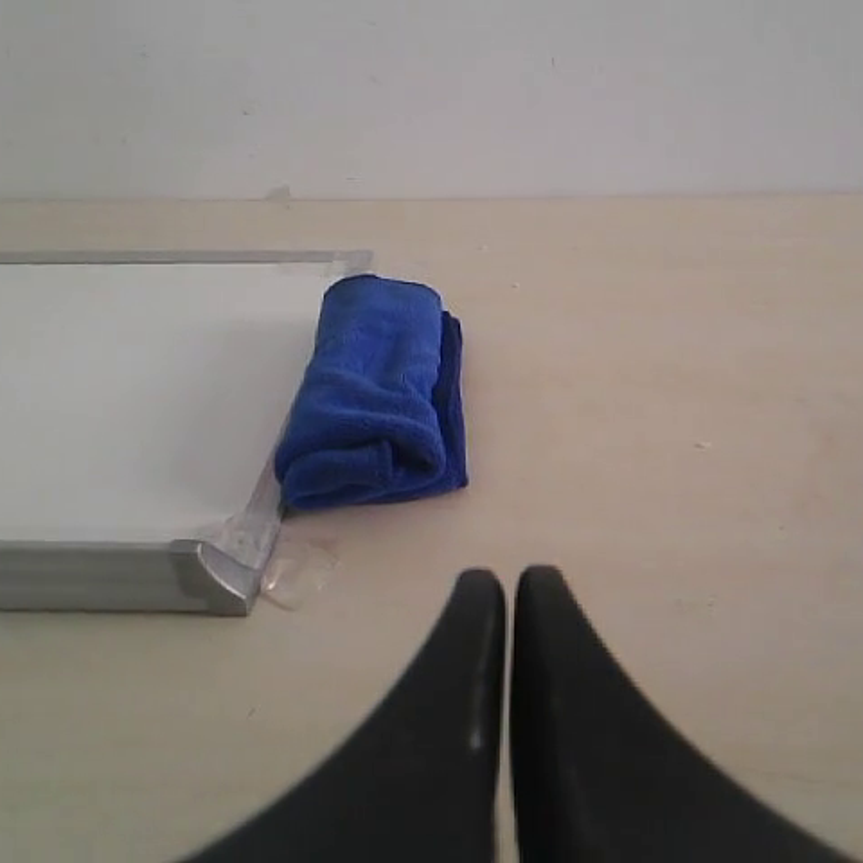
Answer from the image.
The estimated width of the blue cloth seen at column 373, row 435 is 8 cm.
